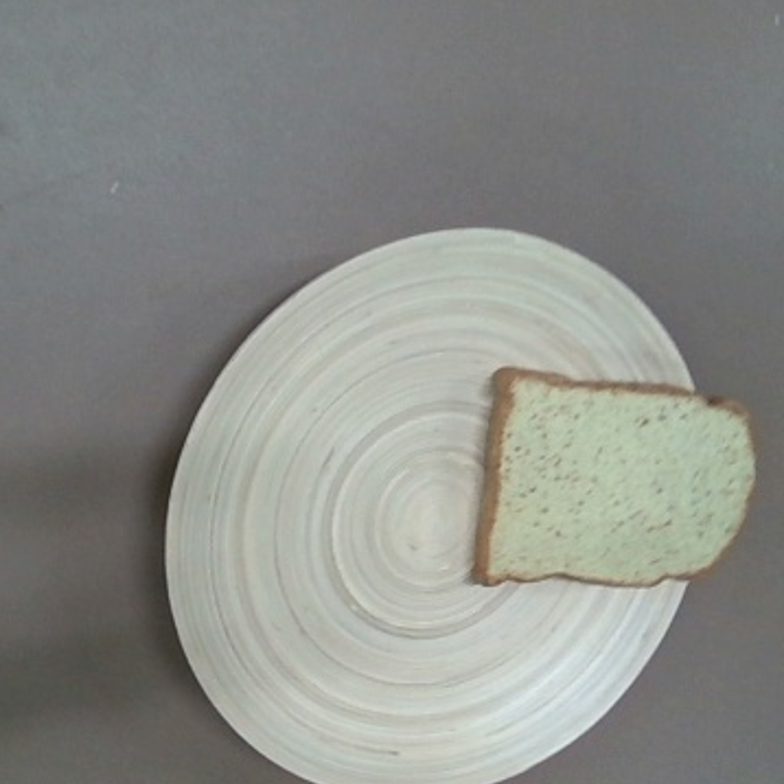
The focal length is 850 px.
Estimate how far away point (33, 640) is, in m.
0.417
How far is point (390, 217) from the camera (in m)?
0.424
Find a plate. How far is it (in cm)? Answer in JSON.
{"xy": [340, 633], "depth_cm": 44.9}
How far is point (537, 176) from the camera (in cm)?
44.1
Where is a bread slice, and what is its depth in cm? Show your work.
Location: (618, 482)
Edge pixels: (487, 474), (747, 502)
Size in pixels = sqrt((747 - 487)^2 + (502 - 474)^2) = 262 px
Real size: about 14.1 cm
Depth = focal length * real size / size in pixels = 850 * 14.1 / 262 = 45.7 cm
